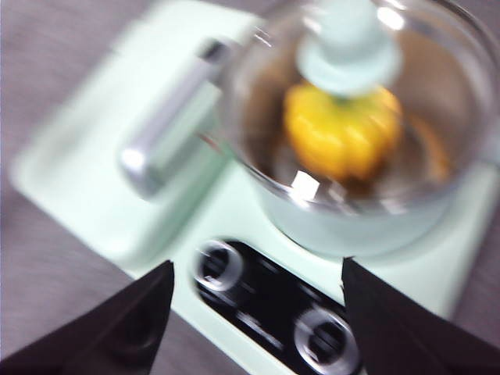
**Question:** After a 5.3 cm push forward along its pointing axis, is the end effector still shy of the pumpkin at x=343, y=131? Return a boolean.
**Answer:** true

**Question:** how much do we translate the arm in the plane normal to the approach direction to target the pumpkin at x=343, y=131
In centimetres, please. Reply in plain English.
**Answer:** Relative to where the gripper currently aims, the pumpkin at x=343, y=131 lies 5.8 cm to the right and 2.1 cm up.

